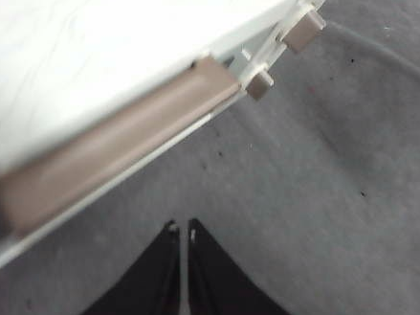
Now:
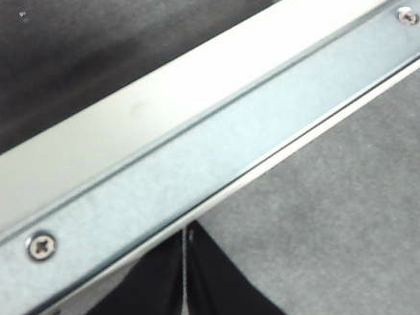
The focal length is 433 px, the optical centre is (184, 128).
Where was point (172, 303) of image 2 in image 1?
on the gripper
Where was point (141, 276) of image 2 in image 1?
on the gripper
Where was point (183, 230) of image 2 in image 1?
on the gripper
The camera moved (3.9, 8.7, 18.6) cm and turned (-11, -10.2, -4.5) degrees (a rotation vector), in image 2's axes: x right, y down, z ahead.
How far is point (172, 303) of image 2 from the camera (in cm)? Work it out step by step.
Match in image 1: it moves with the camera, so can't triangulate
Depth by eye ≈ 9.2 cm
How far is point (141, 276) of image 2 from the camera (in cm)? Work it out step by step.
Match in image 1: it moves with the camera, so can't triangulate
Depth by eye ≈ 8.9 cm
